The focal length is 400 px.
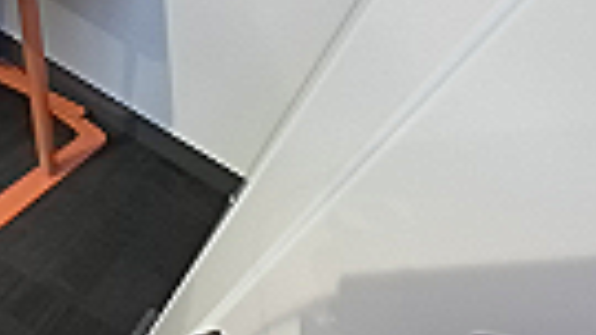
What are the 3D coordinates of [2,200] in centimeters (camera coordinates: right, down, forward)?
(-69.0, 7.7, 86.9)

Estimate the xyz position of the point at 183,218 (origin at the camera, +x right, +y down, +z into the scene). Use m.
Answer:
(-0.320, 0.142, 1.077)

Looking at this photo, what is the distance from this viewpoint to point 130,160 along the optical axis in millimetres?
1107

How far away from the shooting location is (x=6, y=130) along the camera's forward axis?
980 millimetres

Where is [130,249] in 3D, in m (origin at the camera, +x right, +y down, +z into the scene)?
(-0.419, 0.204, 0.951)

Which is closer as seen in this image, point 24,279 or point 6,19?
point 24,279

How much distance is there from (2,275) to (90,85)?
0.551 m

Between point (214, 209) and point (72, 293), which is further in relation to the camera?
point (214, 209)

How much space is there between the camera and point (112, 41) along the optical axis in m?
0.994

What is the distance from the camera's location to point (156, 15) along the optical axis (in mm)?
920

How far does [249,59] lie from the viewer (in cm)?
93.9

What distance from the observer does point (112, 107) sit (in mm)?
1105

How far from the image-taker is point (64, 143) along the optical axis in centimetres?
103.3

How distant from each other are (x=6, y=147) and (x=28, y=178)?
0.108 m

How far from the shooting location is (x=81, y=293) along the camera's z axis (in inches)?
32.91

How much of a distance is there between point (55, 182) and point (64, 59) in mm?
358

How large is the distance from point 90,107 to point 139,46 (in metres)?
0.282

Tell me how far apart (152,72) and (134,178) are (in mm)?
295

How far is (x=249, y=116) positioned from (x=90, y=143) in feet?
1.508

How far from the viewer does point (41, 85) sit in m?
0.786
